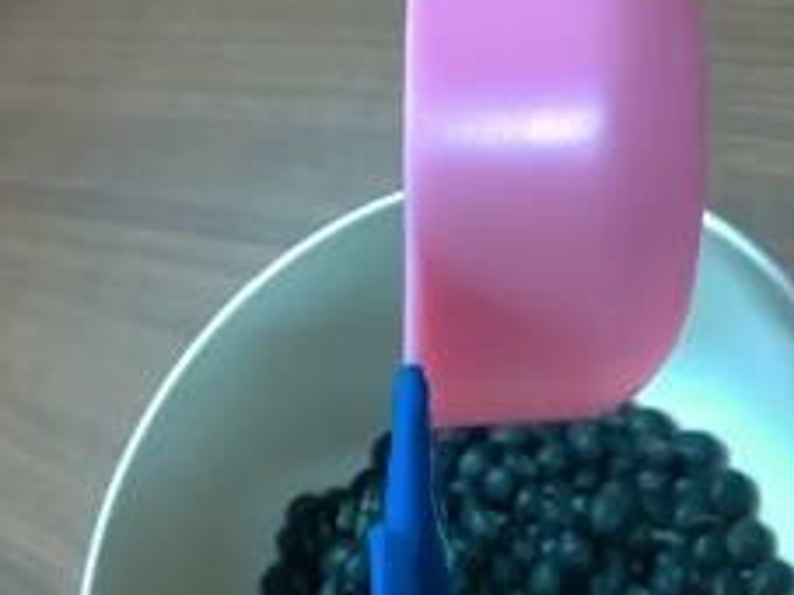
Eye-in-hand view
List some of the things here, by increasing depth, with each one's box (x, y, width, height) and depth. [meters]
black bead: [724, 518, 49, 49], 0.243 m
black bead: [588, 480, 49, 59], 0.248 m

